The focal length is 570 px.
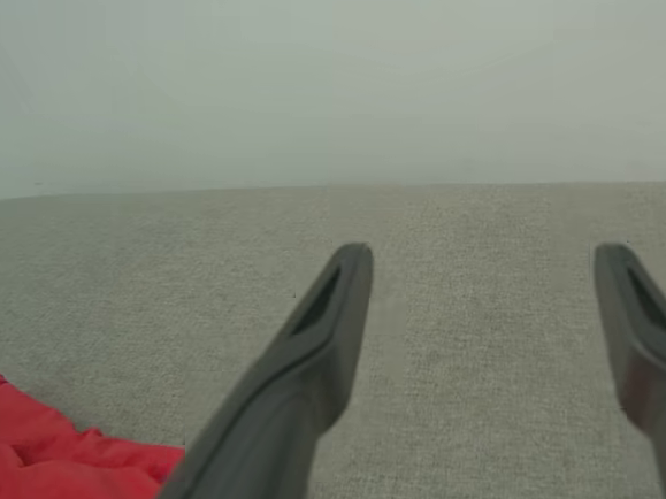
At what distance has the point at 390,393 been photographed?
0.30 metres

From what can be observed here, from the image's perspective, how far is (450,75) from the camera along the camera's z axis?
61.0cm

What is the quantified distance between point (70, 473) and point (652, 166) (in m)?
0.59

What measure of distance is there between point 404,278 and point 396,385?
96mm

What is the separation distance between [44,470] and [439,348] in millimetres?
195

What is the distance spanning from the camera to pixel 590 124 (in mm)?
579

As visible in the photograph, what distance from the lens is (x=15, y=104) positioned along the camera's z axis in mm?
864

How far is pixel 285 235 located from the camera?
0.48 meters

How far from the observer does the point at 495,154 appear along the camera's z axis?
64.3cm

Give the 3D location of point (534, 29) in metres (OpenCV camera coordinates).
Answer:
(0.206, -0.232, 0.549)

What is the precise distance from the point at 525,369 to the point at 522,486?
6.7 centimetres

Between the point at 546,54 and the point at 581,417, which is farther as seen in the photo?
the point at 546,54

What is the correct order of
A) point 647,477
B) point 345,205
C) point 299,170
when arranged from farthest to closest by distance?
point 299,170, point 345,205, point 647,477

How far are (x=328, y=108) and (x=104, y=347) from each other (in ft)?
1.28

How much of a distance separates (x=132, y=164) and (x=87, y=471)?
2.034ft

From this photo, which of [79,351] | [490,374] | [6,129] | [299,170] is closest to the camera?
[490,374]

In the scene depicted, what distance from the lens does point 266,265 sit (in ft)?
1.46

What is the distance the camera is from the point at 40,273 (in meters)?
0.52

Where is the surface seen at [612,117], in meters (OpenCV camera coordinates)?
(0.304, -0.147, 0.565)

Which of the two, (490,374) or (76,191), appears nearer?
(490,374)

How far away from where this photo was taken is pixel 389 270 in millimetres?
400

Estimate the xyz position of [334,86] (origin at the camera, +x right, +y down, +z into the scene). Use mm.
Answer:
(2, -191, 670)
